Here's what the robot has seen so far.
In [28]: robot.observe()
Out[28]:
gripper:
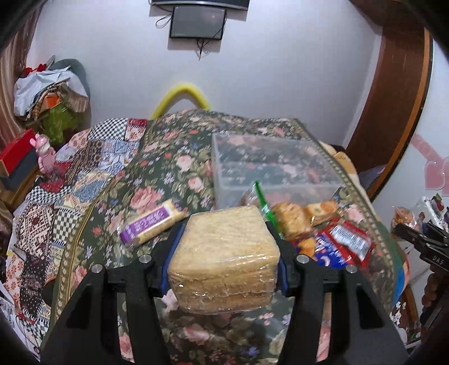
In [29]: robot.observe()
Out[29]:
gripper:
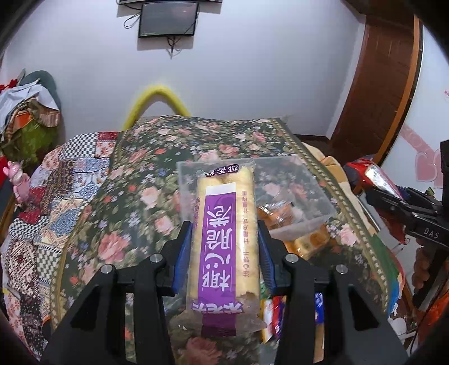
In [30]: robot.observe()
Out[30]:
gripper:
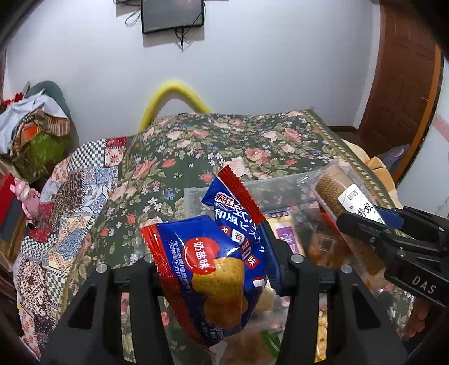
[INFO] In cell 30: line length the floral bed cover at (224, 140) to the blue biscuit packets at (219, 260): 37.6 cm
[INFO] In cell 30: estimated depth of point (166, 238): 7.5 cm
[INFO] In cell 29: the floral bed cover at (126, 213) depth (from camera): 27.7 cm
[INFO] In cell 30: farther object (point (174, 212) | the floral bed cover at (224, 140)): The floral bed cover at (224, 140)
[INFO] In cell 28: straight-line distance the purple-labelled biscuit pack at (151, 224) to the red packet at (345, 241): 32.4 cm
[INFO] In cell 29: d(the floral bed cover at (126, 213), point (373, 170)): 37.7 cm
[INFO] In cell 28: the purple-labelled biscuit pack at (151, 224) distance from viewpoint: 25.3 cm
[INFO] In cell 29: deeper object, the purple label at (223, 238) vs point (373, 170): Point (373, 170)
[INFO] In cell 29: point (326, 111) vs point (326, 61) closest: Point (326, 61)
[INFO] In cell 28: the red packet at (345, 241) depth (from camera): 22.8 cm
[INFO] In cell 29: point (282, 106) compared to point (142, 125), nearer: Point (142, 125)
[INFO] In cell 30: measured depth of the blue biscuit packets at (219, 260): 7.1 cm
